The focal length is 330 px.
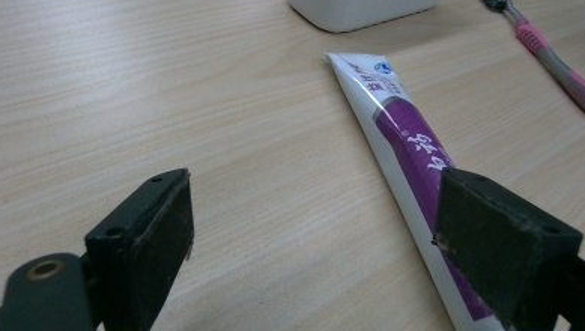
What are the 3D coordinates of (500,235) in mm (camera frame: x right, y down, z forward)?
(45, 15, 71)

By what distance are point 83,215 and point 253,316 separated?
0.081 meters

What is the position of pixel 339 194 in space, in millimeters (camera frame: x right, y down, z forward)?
(23, 14, 160)

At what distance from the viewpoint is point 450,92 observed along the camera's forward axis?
226 millimetres

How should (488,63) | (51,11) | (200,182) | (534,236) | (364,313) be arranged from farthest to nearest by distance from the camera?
(488,63)
(51,11)
(200,182)
(364,313)
(534,236)

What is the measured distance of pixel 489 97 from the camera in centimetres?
23.0

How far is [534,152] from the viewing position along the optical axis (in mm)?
200

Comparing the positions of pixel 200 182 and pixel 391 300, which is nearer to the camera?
pixel 391 300

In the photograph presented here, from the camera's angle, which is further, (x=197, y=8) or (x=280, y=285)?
(x=197, y=8)

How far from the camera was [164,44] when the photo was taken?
21.2 cm

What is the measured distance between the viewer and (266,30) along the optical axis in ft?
0.790

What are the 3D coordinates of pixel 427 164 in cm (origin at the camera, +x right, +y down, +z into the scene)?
(5.9, 0.0, 14.4)

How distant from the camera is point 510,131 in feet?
0.689

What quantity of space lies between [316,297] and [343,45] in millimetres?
184

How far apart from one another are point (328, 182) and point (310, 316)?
64mm

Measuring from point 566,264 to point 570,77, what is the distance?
256 mm

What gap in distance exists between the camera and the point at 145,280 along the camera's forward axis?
0.068 m

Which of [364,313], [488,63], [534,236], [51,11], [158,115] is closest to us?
[534,236]

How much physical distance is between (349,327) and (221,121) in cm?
11.8

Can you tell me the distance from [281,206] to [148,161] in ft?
0.221

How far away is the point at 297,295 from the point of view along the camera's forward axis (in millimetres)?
127

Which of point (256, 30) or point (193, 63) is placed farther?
point (256, 30)

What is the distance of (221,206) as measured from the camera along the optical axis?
0.479 feet
